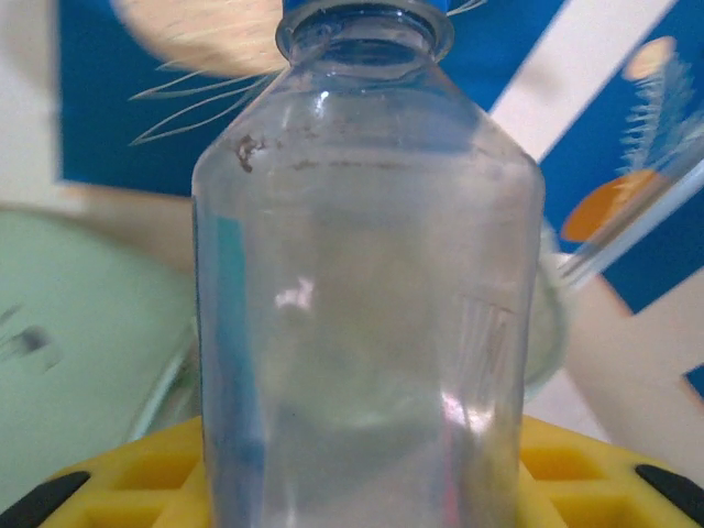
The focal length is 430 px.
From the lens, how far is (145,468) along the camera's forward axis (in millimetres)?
69

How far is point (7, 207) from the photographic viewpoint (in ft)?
1.335

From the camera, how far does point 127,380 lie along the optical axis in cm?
35.1

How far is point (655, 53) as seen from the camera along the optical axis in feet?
1.612

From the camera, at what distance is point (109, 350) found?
362mm

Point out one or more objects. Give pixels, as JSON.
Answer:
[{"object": "clear bottle", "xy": [369, 286]}]

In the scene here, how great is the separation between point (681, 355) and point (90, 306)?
2.630 feet

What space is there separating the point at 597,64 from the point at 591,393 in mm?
569

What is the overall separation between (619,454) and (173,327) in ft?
1.290

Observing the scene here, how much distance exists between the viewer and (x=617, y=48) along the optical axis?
0.473 meters

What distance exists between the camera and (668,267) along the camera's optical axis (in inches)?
27.17

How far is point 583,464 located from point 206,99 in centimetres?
40.9

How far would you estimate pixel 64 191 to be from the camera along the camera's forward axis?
0.418 m

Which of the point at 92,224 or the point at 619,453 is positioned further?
the point at 92,224

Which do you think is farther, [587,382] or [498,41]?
[587,382]

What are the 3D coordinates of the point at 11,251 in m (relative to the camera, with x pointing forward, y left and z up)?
(0.378, 0.301, 0.011)

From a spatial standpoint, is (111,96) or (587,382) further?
(587,382)

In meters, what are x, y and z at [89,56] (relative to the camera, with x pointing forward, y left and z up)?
(0.339, 0.208, 0.164)
